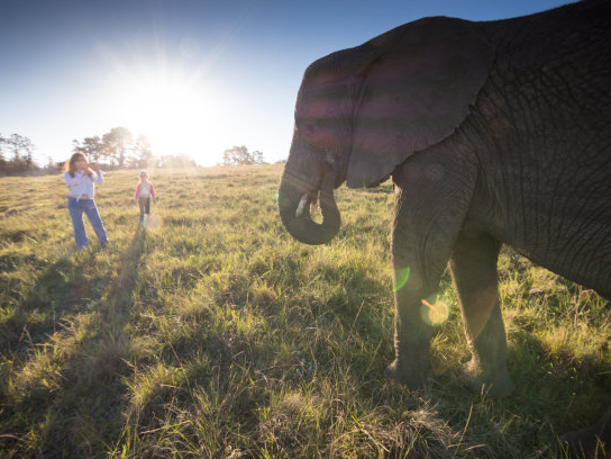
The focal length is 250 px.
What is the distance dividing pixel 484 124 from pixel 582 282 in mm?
1011

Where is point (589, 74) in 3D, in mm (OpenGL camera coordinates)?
(1348, 733, -1087)

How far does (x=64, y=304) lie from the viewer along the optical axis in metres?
3.79

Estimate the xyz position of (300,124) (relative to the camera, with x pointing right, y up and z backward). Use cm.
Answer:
(-4, 97, -228)

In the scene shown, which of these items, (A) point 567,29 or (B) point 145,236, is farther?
(B) point 145,236

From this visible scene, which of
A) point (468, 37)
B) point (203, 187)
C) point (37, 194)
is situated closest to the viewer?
point (468, 37)

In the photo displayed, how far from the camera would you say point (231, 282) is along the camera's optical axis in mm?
3492

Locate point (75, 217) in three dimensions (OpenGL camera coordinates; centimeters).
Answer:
(-534, 28, -608)

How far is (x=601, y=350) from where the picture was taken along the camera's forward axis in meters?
2.02

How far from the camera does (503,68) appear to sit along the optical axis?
131 cm

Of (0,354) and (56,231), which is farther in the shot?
(56,231)

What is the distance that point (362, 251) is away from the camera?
4206mm

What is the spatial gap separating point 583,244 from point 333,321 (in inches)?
82.5

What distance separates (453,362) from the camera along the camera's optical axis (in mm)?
2128

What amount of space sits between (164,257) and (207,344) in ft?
9.63

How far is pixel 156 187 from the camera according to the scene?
1697 cm

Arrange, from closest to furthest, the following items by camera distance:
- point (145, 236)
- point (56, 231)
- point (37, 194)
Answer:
point (145, 236)
point (56, 231)
point (37, 194)

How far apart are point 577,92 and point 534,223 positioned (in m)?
0.66

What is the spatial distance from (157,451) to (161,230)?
5963 millimetres

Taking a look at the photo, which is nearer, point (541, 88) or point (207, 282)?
point (541, 88)

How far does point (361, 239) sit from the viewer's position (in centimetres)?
494

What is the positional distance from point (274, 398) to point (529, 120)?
237cm

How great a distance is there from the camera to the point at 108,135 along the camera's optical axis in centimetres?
6110
